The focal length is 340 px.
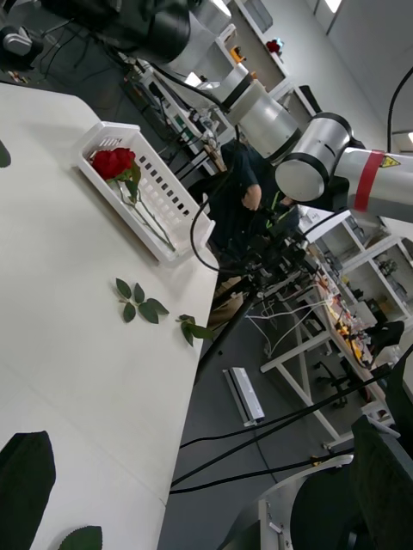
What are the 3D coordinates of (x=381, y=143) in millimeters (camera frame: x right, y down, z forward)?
(2658, -1979, 5028)

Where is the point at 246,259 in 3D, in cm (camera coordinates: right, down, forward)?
(15.5, -6.0, 125.3)

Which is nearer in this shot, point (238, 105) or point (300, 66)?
point (238, 105)

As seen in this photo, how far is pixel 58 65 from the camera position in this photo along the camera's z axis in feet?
10.331

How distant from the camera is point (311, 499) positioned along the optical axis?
0.429 meters

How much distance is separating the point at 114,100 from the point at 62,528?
4350mm

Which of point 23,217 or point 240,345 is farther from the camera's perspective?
point 240,345

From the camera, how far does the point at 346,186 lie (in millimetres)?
452

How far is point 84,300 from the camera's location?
558mm

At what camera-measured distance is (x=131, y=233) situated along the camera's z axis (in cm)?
83.1

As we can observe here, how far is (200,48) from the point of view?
1.508 feet

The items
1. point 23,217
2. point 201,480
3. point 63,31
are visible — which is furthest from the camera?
point 63,31

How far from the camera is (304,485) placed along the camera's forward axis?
449mm

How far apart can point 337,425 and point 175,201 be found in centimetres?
344.0

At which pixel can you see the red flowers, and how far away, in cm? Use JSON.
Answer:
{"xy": [114, 164], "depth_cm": 81.2}

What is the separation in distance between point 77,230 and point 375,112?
556.1 centimetres

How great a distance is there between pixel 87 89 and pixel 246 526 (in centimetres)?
392.0

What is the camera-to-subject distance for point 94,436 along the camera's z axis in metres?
0.427
